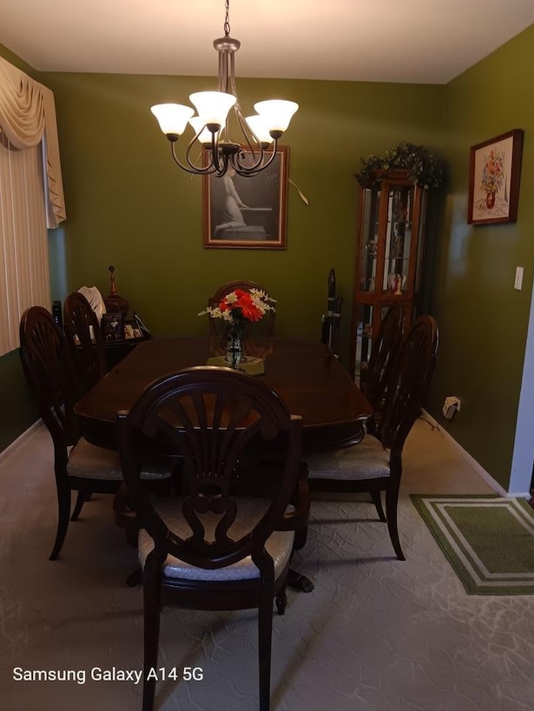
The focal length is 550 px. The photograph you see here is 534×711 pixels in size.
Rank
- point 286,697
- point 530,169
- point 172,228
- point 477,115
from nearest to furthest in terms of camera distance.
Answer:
point 286,697 < point 530,169 < point 477,115 < point 172,228

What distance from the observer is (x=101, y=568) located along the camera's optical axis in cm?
223

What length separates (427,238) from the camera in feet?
13.1

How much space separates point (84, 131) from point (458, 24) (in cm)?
246

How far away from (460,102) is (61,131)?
268 cm

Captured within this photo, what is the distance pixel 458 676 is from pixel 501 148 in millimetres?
2492

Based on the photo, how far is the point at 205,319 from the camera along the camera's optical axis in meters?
4.12

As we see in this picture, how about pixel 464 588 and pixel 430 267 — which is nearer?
pixel 464 588

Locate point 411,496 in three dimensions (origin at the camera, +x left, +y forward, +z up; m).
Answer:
(-0.75, 2.90, -0.74)

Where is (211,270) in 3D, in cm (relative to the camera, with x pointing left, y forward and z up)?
(40, 401, 62)

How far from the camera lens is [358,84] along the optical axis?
3824 mm

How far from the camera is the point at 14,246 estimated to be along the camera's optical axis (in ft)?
10.8

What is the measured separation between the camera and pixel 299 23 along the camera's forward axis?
276cm

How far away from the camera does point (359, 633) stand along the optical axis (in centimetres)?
192

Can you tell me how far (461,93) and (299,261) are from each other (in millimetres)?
1497

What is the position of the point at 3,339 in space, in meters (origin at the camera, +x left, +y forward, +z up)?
(1.51, 3.16, 0.09)

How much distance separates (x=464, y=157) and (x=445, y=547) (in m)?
2.40

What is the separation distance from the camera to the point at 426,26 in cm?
276

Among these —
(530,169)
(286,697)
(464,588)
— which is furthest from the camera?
(530,169)

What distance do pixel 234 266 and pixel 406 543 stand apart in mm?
2311

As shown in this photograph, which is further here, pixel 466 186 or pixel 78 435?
pixel 466 186

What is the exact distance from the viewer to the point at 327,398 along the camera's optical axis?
2.16 meters

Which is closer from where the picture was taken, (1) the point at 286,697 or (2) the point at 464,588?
(1) the point at 286,697
